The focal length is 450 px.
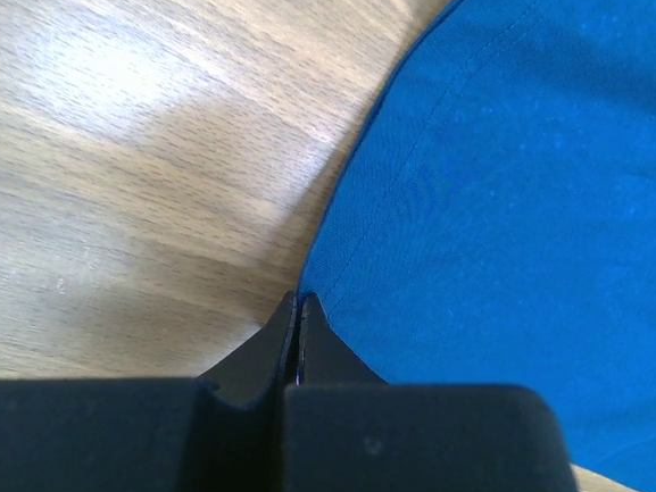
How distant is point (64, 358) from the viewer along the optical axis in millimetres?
141

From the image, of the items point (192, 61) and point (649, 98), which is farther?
point (649, 98)

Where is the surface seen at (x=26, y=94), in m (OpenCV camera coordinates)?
(-0.085, -0.043, 0.123)

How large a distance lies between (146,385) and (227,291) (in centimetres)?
12.4

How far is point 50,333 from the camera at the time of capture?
13.8 cm

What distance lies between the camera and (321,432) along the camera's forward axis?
0.101ft

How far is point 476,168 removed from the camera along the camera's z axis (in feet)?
0.559

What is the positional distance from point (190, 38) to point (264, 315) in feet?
0.309

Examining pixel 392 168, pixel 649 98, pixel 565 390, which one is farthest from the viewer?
pixel 565 390

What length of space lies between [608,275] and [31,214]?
9.21 inches

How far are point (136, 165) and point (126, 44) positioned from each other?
0.035 meters

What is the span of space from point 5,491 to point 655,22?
23.1cm

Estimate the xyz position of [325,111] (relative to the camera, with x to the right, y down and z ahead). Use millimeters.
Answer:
(-1, -46, 153)

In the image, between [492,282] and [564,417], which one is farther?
[564,417]

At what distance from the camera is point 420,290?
0.580 feet

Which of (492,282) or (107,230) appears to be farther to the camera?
(492,282)

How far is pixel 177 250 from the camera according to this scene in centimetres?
14.6

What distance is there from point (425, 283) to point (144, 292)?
10.4 cm

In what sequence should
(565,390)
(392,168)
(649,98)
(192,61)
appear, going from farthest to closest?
(565,390) > (649,98) > (392,168) > (192,61)

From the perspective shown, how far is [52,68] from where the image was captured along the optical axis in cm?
12.4

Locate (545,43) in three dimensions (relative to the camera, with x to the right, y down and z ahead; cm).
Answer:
(8.0, -7.5, 16.4)

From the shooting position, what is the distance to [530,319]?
0.653ft

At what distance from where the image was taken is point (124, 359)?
5.82 inches
